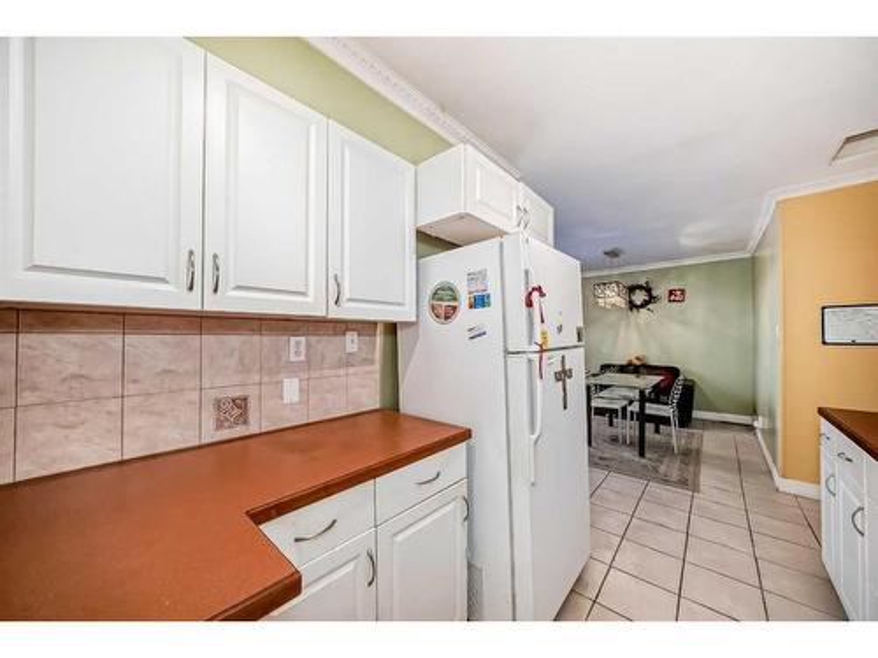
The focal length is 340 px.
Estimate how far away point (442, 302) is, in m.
1.597
